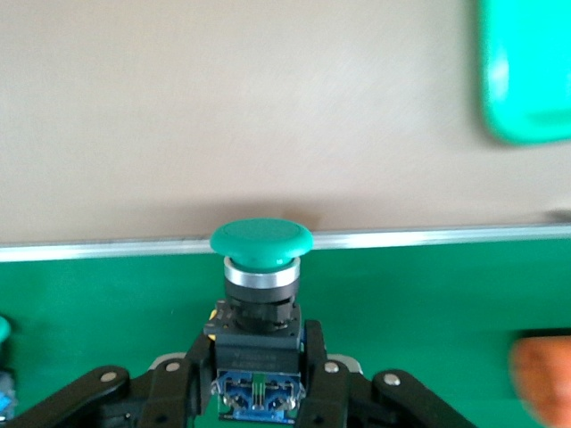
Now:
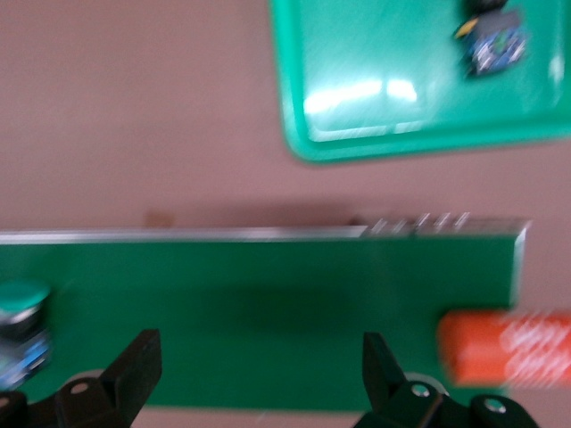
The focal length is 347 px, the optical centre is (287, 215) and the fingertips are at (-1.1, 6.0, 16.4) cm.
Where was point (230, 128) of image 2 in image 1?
[404, 103]
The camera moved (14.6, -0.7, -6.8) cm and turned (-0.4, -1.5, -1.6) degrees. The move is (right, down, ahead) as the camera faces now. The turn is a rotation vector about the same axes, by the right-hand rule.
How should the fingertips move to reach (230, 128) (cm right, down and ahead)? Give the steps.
Same point in image 1: (404, 103)
Lens distortion: small
Corrected for the turn = (404, 103) rotated by (0.4, 1.5, 1.6) degrees = (418, 103)
Parallax in x = 418 - 230 = 188 px
Pixels from centre = 418 - 287 = 131 px
Depth = (focal length * move right - pixels from centre * move ahead) / parallax = (347 * 14.6 - 131 * (-6.8)) / 188 = (5066.2 - (-890.8)) / 188 = 5957 / 188 = 31.7 cm
Right of the camera = (x - centre x) * depth / focal length = (230 - 287) * 31.7 / 347 = -5.2 cm
Down from the camera = (y - centre y) * depth / focal length = (128 - 215) * 31.7 / 347 = -7.9 cm
Offset = (right, down, depth) - fingertips = (-5.2, -7.9, 31.7) - (-1.1, 6.0, 16.4) = (-4.1, -13.9, 15.3) cm
Would the fingertips close on that exact spot? no
